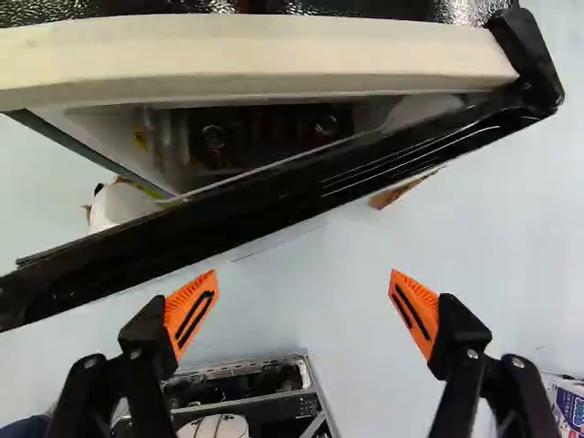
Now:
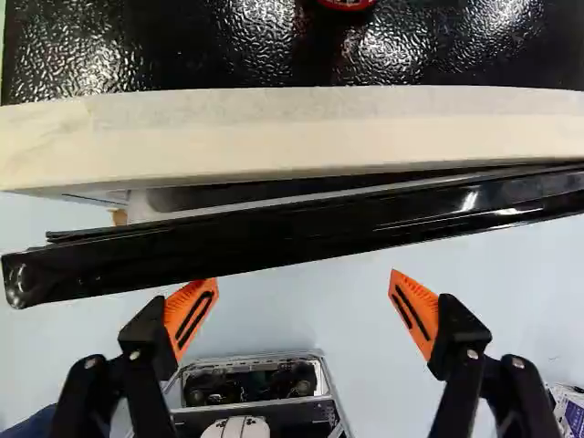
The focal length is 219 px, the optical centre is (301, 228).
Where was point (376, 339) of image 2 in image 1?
[362, 336]
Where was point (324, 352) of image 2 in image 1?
[309, 351]
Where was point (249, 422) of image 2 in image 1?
[226, 418]
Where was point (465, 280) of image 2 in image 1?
[444, 272]
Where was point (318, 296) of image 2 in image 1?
[300, 294]
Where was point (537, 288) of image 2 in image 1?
[515, 278]
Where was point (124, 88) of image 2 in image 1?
[82, 14]
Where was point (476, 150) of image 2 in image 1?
[377, 64]
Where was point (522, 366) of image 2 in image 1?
on the gripper
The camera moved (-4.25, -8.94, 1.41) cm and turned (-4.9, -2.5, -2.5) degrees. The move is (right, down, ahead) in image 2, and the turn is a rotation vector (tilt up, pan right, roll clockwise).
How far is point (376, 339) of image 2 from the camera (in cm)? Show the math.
Match in image 1: (362, 336)
Lens distortion: small
With the camera's turn undone = (362, 336) rotated by (4.9, 2.5, 2.5) degrees = (366, 317)
Shift in y = 317 - 339 = -22 px
Pixels from centre = 317 - 228 = 89 px
Depth = (focal length * move down - pixels from centre * move ahead) / shift = (219 * (-8.94) - 89 * 1.41) / (-22) = (-1957.86 - 125.49) / (-22) = -2083.35 / (-22) = 94.7 cm
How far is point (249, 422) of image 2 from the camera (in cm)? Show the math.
Match in image 1: (226, 418)
Lens distortion: small
With the camera's turn undone = (226, 418) rotated by (4.9, 2.5, 2.5) degrees = (234, 382)
Shift in y = 382 - 422 = -40 px
Pixels from centre = 382 - 228 = 154 px
Depth = (focal length * move down - pixels from centre * move ahead) / shift = (219 * (-8.94) - 154 * 1.41) / (-40) = (-1957.86 - 217.14) / (-40) = -2175 / (-40) = 54.4 cm
